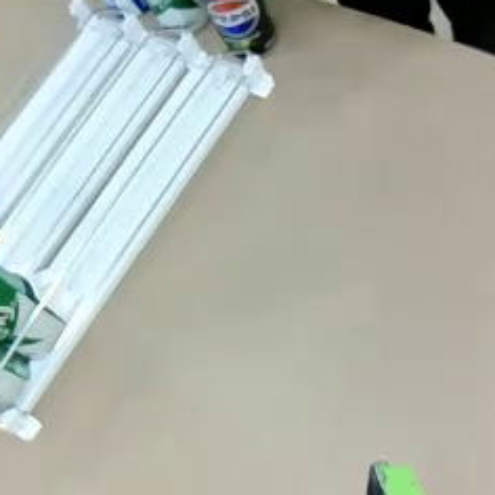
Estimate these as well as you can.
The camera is 0.541 meters above the table.
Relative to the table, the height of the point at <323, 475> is 0.000 meters.
